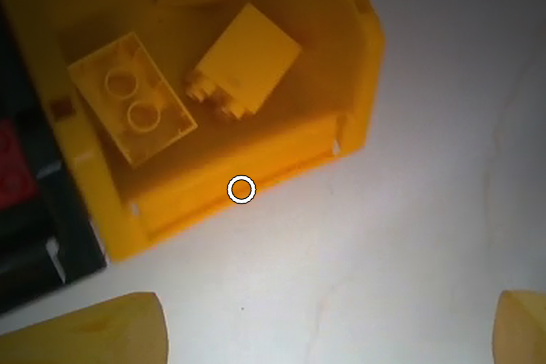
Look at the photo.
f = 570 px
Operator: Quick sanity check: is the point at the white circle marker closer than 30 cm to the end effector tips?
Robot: Yes.
